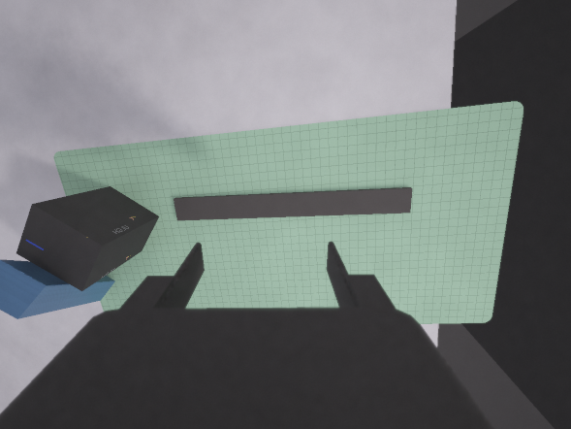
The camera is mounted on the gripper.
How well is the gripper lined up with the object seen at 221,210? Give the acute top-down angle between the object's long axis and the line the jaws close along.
about 3°
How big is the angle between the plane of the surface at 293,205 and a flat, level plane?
about 0°
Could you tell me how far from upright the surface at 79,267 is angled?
about 90°
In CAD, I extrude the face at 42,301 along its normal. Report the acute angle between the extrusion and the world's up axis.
about 90°
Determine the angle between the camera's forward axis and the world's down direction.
about 16°
